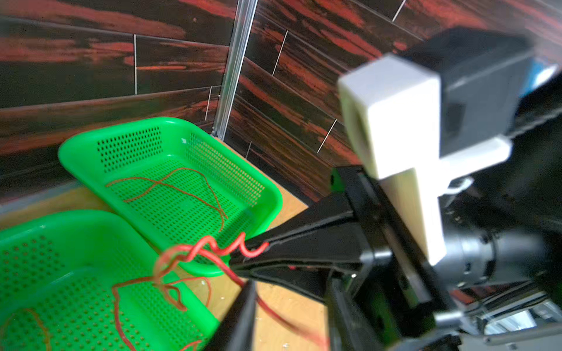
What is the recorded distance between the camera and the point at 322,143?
1.953 feet

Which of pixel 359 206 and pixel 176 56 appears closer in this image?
pixel 359 206

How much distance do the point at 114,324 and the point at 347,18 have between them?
0.680m

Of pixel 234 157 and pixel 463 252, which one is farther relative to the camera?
pixel 234 157

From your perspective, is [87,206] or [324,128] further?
[324,128]

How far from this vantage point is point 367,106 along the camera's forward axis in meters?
0.057

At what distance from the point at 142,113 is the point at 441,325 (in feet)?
1.920

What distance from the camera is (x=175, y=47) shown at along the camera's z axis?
43.5cm

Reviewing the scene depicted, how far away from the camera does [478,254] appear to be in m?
0.117

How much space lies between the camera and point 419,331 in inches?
3.55

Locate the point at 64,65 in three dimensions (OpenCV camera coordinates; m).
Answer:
(-0.348, -0.163, 0.304)

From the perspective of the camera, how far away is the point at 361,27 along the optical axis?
448 millimetres

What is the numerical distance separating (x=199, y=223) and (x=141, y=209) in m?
0.116

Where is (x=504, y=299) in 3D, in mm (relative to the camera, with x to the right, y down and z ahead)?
(565, 299, 518)

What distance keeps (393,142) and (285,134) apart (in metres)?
0.590

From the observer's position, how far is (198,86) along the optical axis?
0.557 m

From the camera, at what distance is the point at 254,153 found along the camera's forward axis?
0.721 m

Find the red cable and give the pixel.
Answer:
[213, 246]
